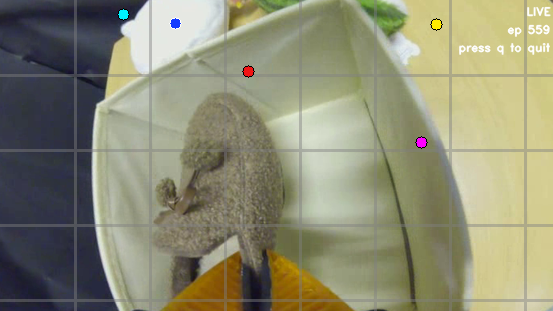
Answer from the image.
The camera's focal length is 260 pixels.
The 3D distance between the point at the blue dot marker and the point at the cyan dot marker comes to 39.9 centimetres.
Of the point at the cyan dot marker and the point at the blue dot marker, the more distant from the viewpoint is the point at the cyan dot marker.
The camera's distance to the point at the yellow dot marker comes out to 23.9 centimetres.
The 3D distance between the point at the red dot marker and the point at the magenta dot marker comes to 13.0 centimetres.
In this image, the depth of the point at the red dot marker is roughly 17.9 centimetres.
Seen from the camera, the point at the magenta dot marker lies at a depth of 11.0 centimetres.
